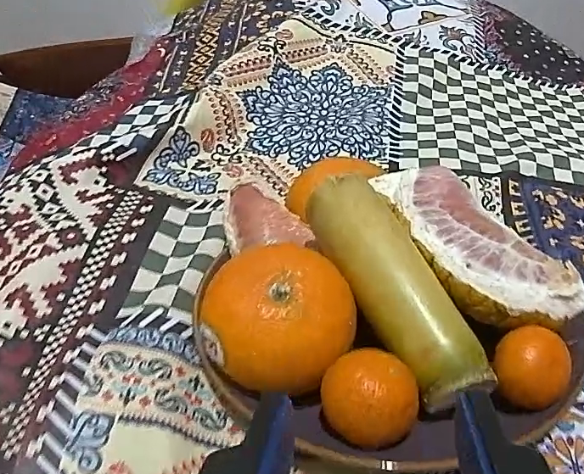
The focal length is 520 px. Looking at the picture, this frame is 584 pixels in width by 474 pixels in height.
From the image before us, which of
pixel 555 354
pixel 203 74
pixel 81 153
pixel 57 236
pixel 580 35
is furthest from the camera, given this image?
pixel 580 35

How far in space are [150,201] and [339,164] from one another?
0.389ft

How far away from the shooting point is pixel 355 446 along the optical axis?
0.586 ft

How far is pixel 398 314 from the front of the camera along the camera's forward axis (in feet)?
0.66

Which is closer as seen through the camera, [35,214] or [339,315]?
[339,315]

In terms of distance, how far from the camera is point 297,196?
0.885 feet

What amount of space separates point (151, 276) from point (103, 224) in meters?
0.04

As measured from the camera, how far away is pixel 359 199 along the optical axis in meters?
0.23

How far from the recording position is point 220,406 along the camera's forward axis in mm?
215

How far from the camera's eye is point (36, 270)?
24.6cm

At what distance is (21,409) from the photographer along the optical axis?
0.19 m

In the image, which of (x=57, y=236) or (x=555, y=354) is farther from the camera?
(x=57, y=236)

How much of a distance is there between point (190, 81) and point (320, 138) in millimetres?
169

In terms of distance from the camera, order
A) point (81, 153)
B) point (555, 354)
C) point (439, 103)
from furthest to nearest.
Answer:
point (439, 103)
point (81, 153)
point (555, 354)

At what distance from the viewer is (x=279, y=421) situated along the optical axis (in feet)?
0.35

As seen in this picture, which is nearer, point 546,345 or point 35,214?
point 546,345

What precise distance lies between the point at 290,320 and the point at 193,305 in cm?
6.8

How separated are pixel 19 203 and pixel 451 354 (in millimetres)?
248

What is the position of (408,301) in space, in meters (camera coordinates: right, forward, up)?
(0.046, 0.201, -0.025)

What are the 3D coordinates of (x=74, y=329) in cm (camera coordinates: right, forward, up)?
(-10.5, 23.1, -4.2)

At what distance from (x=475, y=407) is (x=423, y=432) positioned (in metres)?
0.10

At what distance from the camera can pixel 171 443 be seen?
19.0 centimetres

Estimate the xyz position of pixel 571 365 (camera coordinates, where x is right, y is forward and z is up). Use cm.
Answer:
(12.4, 20.5, -5.7)
